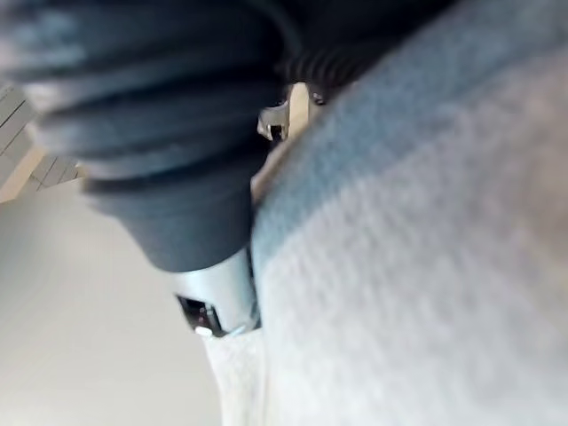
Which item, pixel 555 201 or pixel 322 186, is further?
pixel 322 186

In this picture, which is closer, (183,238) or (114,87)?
(114,87)

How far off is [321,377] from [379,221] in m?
0.04

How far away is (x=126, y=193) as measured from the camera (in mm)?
66

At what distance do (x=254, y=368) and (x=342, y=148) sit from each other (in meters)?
0.08

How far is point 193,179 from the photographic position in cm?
6.6

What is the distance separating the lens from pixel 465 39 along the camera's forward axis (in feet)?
0.17

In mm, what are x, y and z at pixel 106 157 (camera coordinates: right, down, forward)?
(-38, -15, 61)

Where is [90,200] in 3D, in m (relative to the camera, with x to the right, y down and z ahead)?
(-0.046, -0.006, 0.067)

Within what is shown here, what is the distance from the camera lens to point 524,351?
0.04 metres

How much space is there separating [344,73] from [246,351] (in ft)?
0.32

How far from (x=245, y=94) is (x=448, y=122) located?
0.137ft

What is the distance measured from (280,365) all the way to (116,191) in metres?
0.06

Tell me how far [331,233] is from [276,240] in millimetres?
19

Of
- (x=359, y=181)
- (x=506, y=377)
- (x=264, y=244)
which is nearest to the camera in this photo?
(x=506, y=377)

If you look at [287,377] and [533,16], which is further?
[287,377]

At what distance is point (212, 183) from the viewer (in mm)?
68

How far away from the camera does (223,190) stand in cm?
7.1

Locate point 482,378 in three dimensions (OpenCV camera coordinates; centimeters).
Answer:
(3.1, 2.3, 4.0)

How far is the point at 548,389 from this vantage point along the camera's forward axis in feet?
0.20

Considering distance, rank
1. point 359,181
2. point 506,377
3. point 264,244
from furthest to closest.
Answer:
point 264,244, point 359,181, point 506,377

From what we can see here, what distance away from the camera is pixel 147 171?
64 mm

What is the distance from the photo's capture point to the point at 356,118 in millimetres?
64
